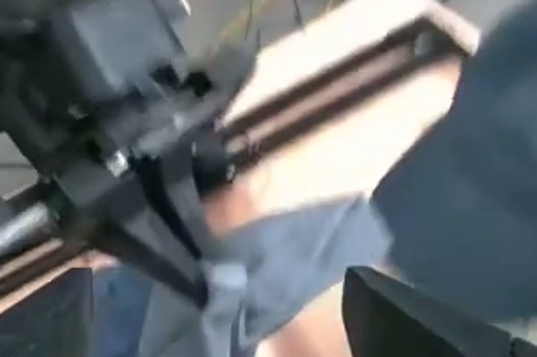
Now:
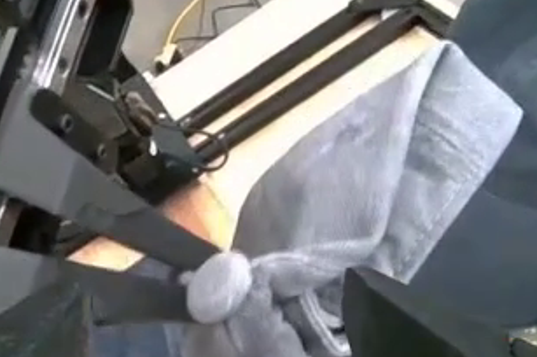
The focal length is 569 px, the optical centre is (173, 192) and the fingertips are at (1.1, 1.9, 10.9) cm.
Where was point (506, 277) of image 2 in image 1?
[493, 274]
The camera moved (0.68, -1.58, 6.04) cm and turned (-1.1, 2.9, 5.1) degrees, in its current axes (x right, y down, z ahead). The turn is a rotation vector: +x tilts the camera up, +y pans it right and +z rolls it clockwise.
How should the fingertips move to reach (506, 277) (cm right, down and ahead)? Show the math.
Match in image 1: (493, 274)
Lens distortion: small
Corrected for the turn = (493, 274) rotated by (1.1, -2.9, -5.1) degrees = (461, 234)
Disparity in x = 461 - 506 = -45 px
Pixels from centre = 461 - 173 = 288 px
Depth = (focal length · move right - pixels from centre · move ahead) / disparity = (569 · 0.68 - 288 · 6.04) / (-45) = (386.92 - 1739.52) / (-45) = -1352.6 / (-45) = 30.1 cm
Right of the camera ≈ 17.9 cm
Down from the camera ≈ 4.5 cm
From the fingertips = (right, down, depth) - fingertips = (17.9, 4.5, 30.1) - (1.1, 1.9, 10.9) = (16.8, 2.6, 19.2) cm
Is that point where the fingertips would close? no
